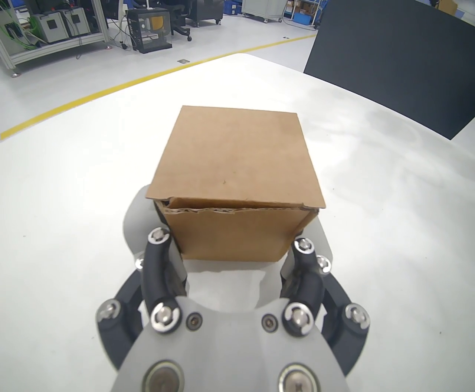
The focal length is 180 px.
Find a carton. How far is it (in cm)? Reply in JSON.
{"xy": [234, 163], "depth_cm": 9.6}
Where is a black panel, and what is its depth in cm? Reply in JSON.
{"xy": [389, 55], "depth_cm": 64.0}
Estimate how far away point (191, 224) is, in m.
0.10
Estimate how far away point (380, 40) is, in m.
0.63
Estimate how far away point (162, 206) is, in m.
0.09
